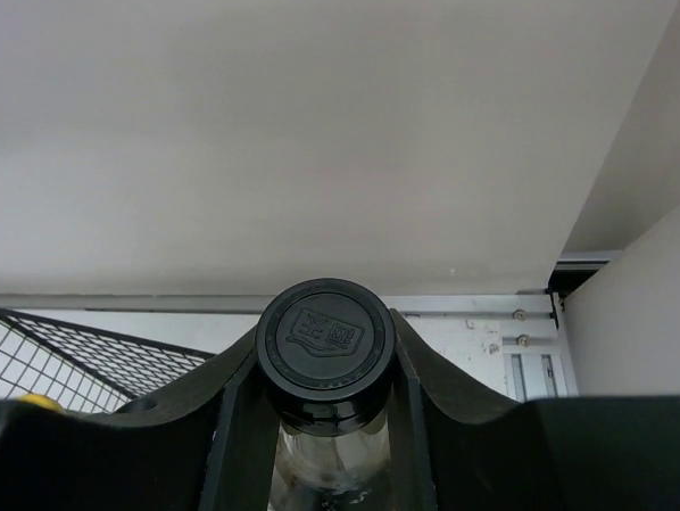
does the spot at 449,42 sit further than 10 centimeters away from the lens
Yes.
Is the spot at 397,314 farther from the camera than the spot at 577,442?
Yes.
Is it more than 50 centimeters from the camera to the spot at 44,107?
No.
